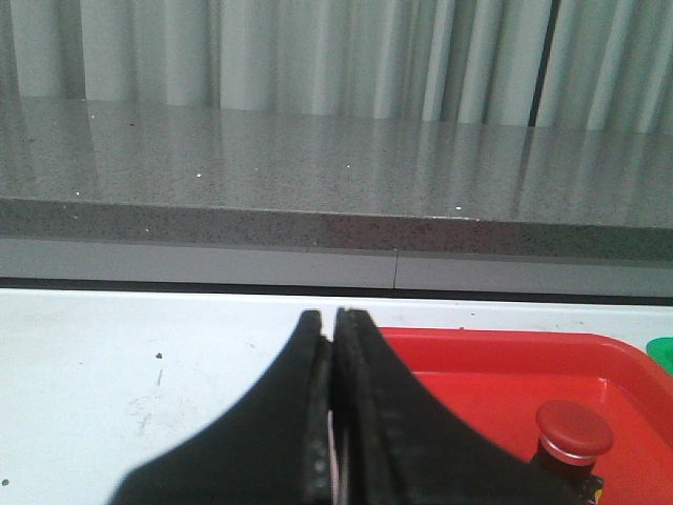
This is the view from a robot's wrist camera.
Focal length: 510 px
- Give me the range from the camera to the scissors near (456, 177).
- I can't spot any scissors.
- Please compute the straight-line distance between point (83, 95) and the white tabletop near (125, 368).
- Somewhere around 74.9 cm.
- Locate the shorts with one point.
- I can't find the shorts in this picture.
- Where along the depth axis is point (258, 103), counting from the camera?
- The depth is 98.9 cm.
